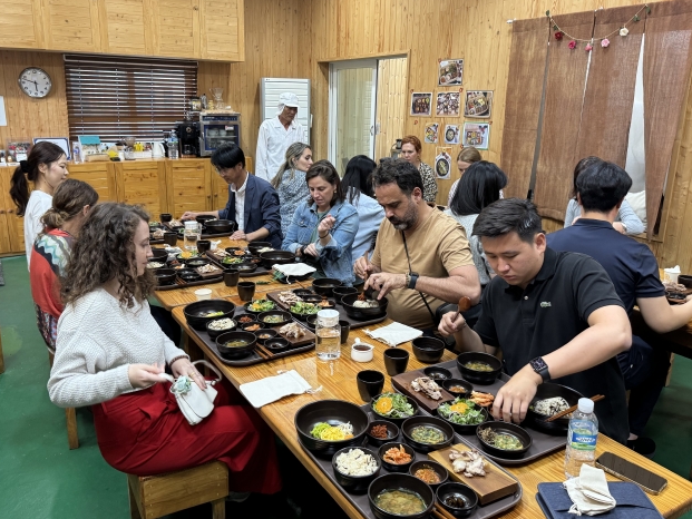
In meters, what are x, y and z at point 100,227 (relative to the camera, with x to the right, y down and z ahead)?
(-0.86, -0.11, 1.81)

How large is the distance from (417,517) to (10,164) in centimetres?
665

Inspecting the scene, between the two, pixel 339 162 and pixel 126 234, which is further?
pixel 339 162

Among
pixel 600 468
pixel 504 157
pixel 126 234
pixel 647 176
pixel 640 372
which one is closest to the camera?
pixel 600 468

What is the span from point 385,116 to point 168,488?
6787 mm

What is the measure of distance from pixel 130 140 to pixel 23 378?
175 inches

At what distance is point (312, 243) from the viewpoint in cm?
337

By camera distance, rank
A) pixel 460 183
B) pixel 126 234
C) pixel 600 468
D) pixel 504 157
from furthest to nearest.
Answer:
pixel 504 157 → pixel 460 183 → pixel 126 234 → pixel 600 468

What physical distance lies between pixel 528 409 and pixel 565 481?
265 millimetres

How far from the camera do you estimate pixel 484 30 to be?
550 centimetres

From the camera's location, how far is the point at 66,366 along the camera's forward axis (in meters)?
1.70

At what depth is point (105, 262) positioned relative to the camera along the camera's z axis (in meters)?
1.79

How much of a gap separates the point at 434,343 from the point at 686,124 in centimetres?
337

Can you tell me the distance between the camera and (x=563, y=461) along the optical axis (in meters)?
1.49

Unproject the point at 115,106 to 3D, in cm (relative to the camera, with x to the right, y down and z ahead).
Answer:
(-317, -211, 709)

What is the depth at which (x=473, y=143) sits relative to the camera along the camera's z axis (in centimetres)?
577

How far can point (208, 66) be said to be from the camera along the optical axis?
24.9ft

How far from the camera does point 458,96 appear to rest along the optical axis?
5.86m

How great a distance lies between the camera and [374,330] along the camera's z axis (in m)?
2.32

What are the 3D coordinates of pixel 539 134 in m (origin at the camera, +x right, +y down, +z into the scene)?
(1.86, -1.21, 5.09)

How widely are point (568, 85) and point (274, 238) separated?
9.92ft

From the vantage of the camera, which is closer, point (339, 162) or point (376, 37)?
point (376, 37)

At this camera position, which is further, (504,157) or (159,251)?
(504,157)
